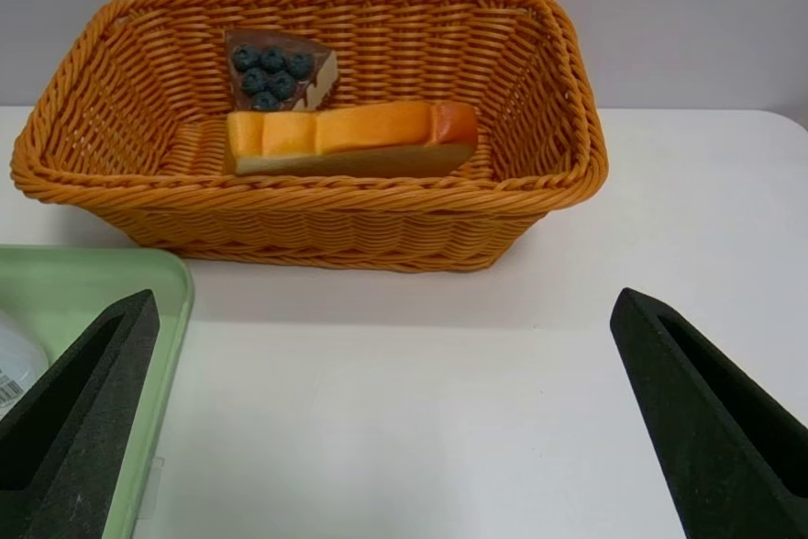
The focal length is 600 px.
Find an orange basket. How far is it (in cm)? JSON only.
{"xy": [120, 143], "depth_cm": 37.6}
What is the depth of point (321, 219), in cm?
30.6
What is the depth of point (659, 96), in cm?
44.0
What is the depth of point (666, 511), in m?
0.268
